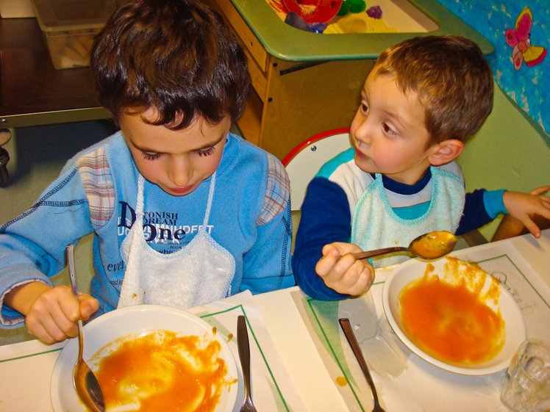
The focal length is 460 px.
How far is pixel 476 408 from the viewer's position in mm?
865

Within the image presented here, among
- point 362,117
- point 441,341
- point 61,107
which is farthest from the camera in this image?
point 61,107

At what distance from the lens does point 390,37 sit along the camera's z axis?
1958mm

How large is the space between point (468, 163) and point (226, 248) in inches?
61.2

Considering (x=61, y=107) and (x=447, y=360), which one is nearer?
(x=447, y=360)

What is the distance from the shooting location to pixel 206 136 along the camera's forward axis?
33.6 inches

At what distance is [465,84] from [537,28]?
0.91 metres

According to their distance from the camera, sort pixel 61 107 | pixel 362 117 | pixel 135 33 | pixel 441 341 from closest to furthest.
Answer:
pixel 135 33 → pixel 441 341 → pixel 362 117 → pixel 61 107

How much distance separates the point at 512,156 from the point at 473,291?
3.59ft

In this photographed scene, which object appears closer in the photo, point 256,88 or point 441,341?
point 441,341

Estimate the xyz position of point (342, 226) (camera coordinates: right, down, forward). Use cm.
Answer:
(17, 5, 118)

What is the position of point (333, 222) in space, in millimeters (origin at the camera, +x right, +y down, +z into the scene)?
(148, 43, 1154)

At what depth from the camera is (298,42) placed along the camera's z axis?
6.00 ft

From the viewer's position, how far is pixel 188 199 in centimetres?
109

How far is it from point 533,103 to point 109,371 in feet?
5.69

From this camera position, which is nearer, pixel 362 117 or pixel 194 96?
pixel 194 96

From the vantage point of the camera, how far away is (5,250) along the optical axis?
36.1 inches

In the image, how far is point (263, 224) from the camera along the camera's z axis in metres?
1.15

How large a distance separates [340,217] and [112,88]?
2.11 ft

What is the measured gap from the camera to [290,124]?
2176mm

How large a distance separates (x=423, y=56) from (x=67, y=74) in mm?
1930

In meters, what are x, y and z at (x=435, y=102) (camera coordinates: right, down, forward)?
(0.37, -0.24, 1.04)

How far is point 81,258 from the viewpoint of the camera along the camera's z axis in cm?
206
